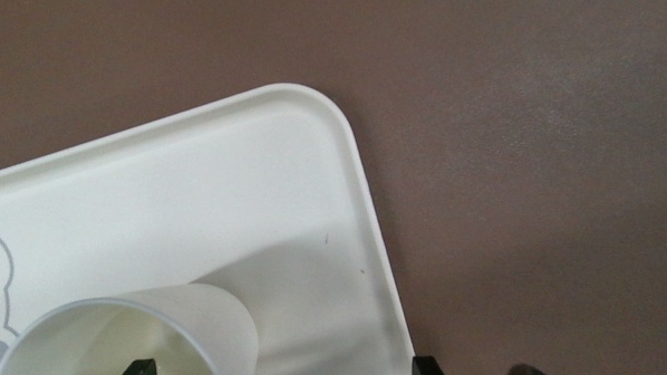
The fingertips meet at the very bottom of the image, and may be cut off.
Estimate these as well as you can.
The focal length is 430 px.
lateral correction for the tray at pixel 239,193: Left.
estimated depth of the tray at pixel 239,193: 8.2in.
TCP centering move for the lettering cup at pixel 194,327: Left 1.0in, then up 1.0in.
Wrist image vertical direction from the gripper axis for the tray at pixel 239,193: Up.
